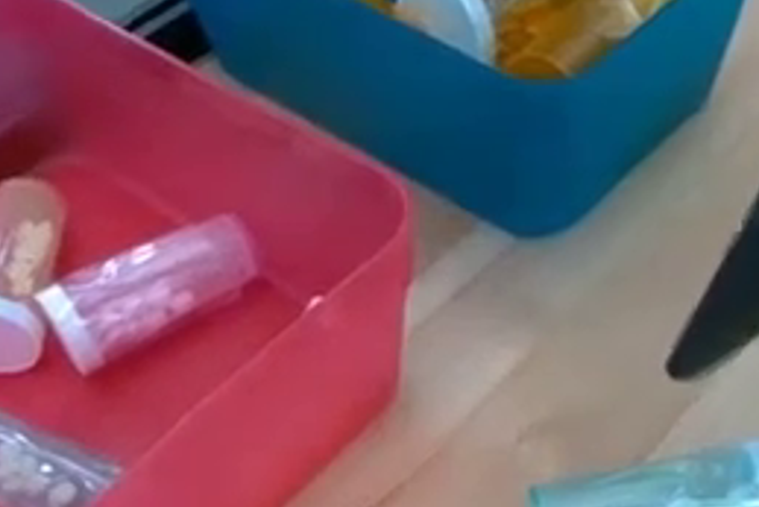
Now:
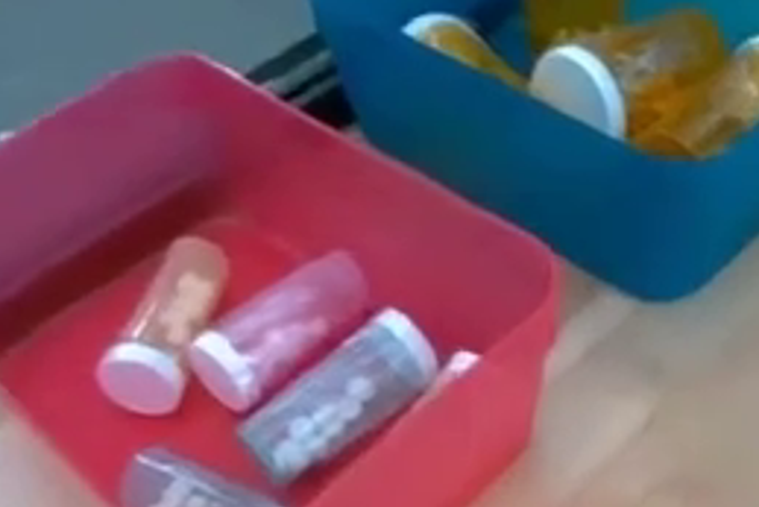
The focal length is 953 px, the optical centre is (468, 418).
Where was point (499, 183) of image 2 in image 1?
[362, 113]
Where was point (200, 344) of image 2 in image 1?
[32, 296]
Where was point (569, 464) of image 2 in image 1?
[440, 412]
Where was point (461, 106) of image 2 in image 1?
[315, 29]
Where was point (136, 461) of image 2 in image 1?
out of view
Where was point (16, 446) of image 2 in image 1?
out of view
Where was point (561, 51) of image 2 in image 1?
out of view
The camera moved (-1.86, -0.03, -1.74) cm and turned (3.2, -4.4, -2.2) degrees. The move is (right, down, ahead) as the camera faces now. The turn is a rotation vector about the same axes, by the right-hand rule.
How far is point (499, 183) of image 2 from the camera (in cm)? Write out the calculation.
Match in image 1: (362, 113)
Lens distortion: small
Without the rotation = (362, 113) rotated by (-3.2, 4.4, 2.2) degrees = (447, 170)
Shift in x = 447 - 499 = -52 px
Pixels from centre = 447 - 468 = -21 px
Depth = (focal length × move right - pixels from centre × move ahead) / shift = (953 × (-1.86) - (-21) × (-1.74)) / (-52) = (-1772.58 - 36.54) / (-52) = -1809.12 / (-52) = 34.8 cm
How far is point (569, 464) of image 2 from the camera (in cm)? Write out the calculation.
Match in image 1: (440, 412)
Lens distortion: small
Without the rotation = (440, 412) rotated by (-3.2, 4.4, 2.2) degrees = (512, 466)
Shift in x = 512 - 569 = -57 px
Pixels from centre = 512 - 468 = 44 px
Depth = (focal length × move right - pixels from centre × move ahead) / shift = (953 × (-1.86) - 44 × (-1.74)) / (-57) = (-1772.58 - (-76.56)) / (-57) = -1696.02 / (-57) = 29.8 cm
